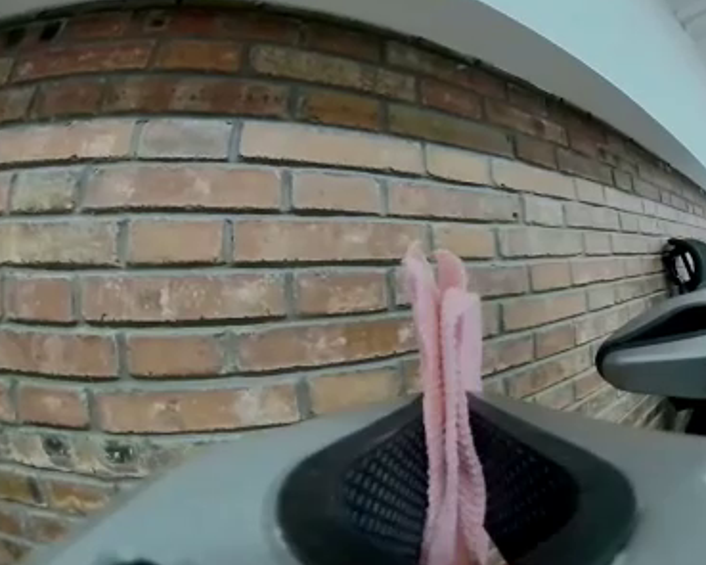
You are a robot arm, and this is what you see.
The distance between the lens and the spot at pixel (504, 489) is 7.4 cm.
The range from the camera to the spot at pixel (331, 226) is 34.6 cm.
From the viewpoint, the spot at pixel (611, 380) is farther than the spot at pixel (565, 422) by approximately 6.4 cm.
The spot at pixel (486, 184) has a depth from the camera of 39.6 cm.
Of the spot at pixel (433, 115) and the spot at pixel (425, 8), the lower depth value goes to the spot at pixel (425, 8).
From the spot at pixel (331, 226) to the spot at pixel (611, 380) it is 31.1 cm.
Measured point to point, the spot at pixel (433, 115) and the spot at pixel (565, 422) are 43.0 cm apart.
